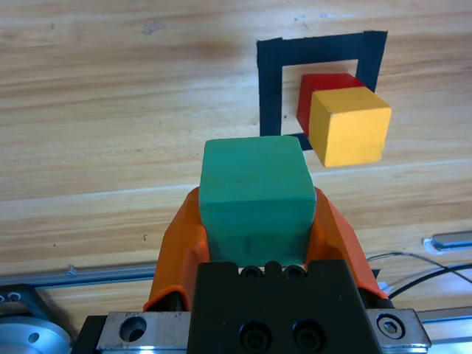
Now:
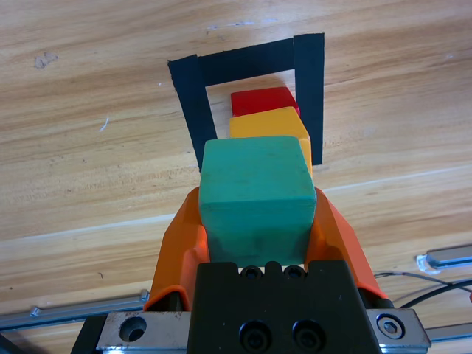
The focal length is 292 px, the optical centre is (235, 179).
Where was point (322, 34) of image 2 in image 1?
[386, 32]
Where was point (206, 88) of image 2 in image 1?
[283, 67]
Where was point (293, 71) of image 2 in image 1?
[356, 61]
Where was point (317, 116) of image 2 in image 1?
hidden
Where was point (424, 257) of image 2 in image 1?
[430, 240]
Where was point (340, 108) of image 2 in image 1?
[387, 97]
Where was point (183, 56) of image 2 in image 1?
[271, 37]
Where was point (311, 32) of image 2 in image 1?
[378, 30]
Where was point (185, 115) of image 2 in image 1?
[259, 90]
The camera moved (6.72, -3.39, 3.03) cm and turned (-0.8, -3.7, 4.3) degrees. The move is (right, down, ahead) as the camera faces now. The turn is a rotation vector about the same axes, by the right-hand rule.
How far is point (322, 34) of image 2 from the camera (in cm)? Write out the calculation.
Same point in image 1: (386, 32)
Lens distortion: small
With the camera's turn undone = (386, 32) rotated by (0.8, 3.7, -4.3) degrees = (400, 9)
Parallax in x = 400 − 322 = 78 px
Pixels from centre = 400 − 235 = 165 px
Depth = (focal length × move right − pixels from centre × move ahead) / parallax = (292 × 6.72 − 165 × 3.03) / 78 = (1962.24 − 499.95) / 78 = 1462.29 / 78 = 18.7 cm
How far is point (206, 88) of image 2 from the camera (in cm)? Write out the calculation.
Same point in image 1: (283, 67)
Lens distortion: small
With the camera's turn undone = (283, 67) rotated by (0.8, 3.7, -4.3) degrees = (294, 57)
Parallax in x = 294 − 206 = 88 px
Pixels from centre = 294 − 235 = 59 px
Depth = (focal length × move right − pixels from centre × move ahead) / parallax = (292 × 6.72 − 59 × 3.03) / 88 = (1962.24 − 178.77) / 88 = 1783.47 / 88 = 20.3 cm
